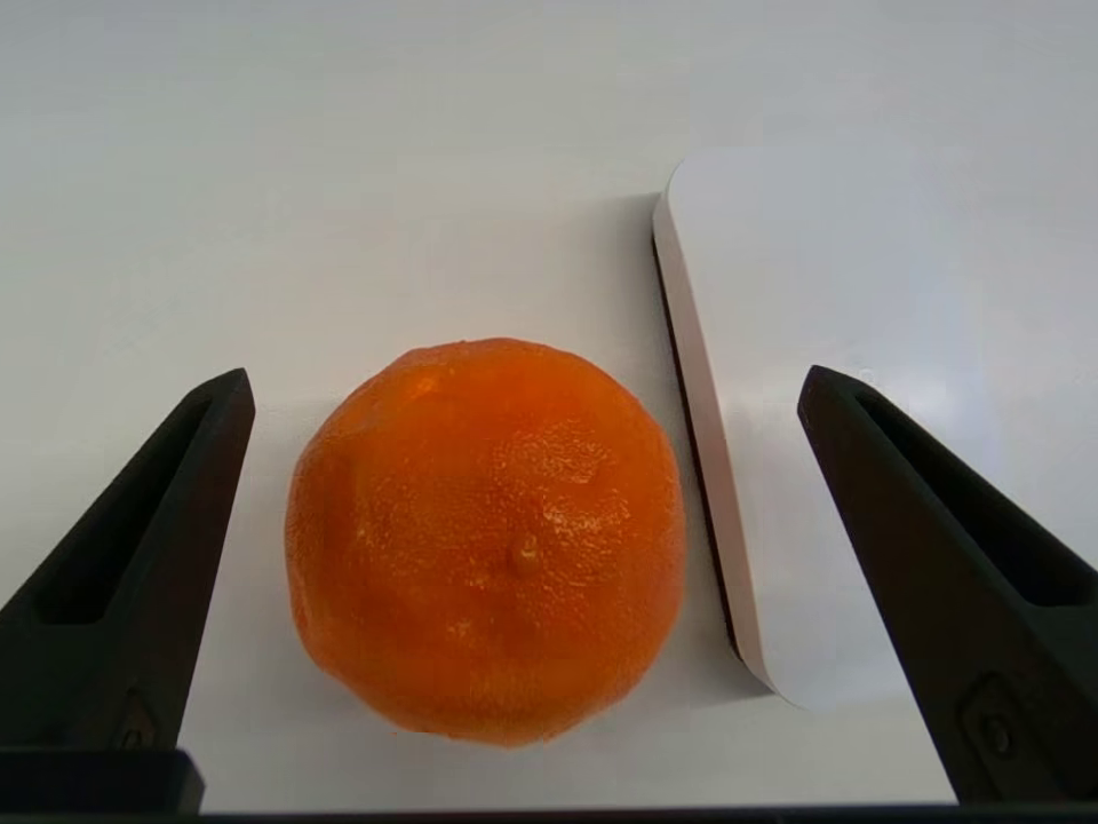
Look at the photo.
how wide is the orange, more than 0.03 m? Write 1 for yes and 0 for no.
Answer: 1
